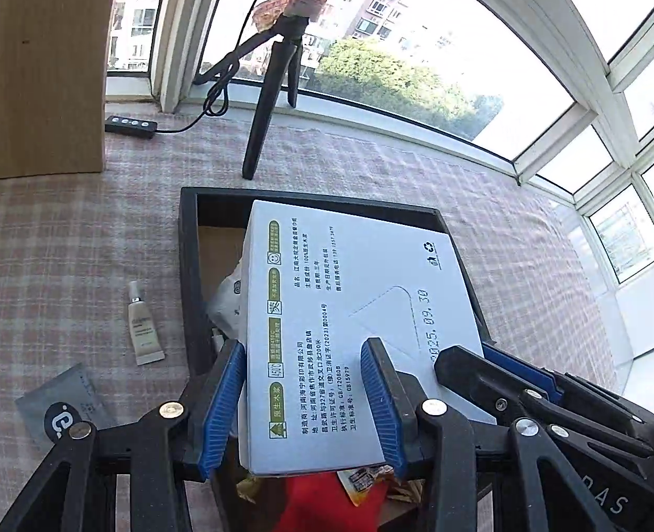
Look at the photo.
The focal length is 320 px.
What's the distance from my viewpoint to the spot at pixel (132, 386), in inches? 8.0
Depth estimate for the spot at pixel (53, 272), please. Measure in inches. 8.1
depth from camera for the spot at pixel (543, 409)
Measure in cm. 9.0
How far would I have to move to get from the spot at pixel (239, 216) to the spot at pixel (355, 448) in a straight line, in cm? 24.6
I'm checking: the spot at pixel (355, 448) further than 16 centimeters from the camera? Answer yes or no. No
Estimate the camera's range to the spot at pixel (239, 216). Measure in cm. 29.9
